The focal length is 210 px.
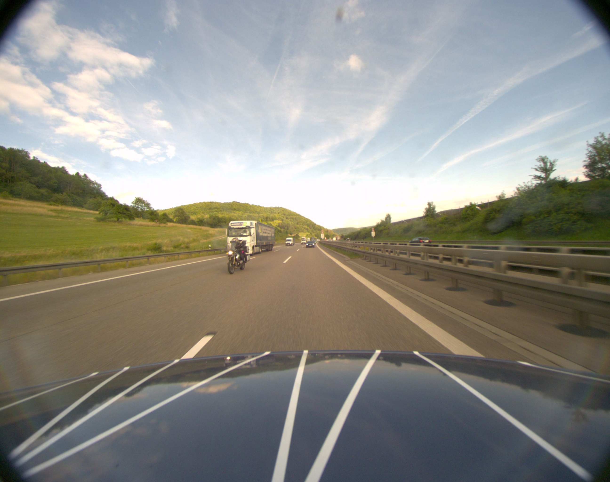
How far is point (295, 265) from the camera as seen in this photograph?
1386 centimetres

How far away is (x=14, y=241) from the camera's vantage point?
29835mm

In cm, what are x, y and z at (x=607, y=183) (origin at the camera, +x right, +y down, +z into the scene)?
(2886, -568, 2053)

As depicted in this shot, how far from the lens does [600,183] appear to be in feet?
70.6

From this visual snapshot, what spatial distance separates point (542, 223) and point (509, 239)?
4021 millimetres

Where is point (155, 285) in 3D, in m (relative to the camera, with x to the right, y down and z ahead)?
(-6.04, 1.70, 8.59)

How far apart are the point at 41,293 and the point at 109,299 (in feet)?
12.2

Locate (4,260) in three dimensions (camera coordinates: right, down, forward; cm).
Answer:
(-3022, 176, 2149)

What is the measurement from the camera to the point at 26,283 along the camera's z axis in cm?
984

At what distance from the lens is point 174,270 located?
13.3m

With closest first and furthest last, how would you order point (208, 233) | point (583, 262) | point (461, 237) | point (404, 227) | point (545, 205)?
point (583, 262)
point (545, 205)
point (461, 237)
point (404, 227)
point (208, 233)

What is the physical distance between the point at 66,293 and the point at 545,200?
39.6 m

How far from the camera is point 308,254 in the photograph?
80.8 feet

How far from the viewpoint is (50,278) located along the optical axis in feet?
36.3

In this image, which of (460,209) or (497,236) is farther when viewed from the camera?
(460,209)

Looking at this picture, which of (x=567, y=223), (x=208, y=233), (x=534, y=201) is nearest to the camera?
(x=567, y=223)

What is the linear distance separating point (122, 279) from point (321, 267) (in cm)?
1011

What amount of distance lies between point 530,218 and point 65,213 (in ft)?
362

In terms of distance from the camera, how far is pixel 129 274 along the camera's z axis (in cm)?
1203

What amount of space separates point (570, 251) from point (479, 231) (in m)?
18.8

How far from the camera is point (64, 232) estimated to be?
42.7m

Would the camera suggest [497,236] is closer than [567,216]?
No

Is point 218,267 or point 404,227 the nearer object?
point 218,267
